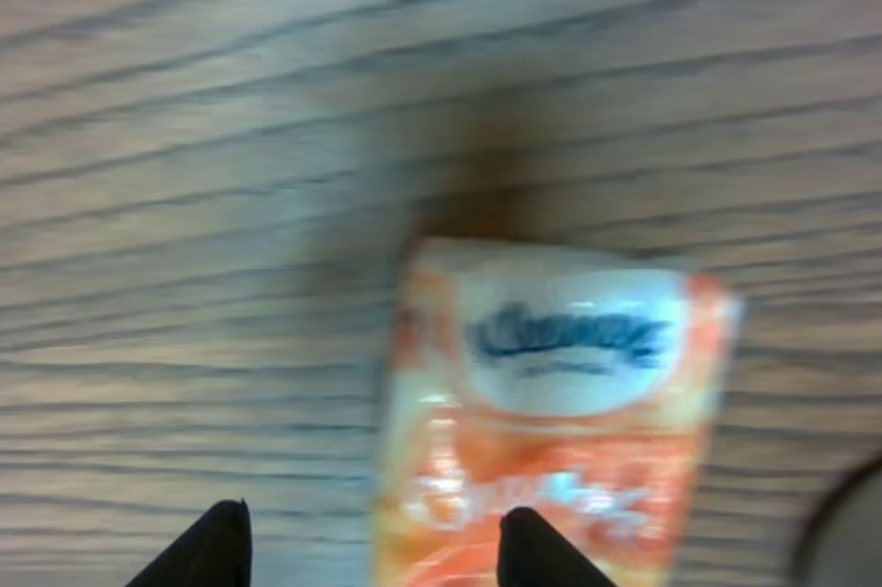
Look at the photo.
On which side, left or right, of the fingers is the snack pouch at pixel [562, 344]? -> right
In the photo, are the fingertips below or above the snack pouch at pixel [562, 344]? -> below
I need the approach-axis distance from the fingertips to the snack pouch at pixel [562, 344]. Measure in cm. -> 3.2 centimetres
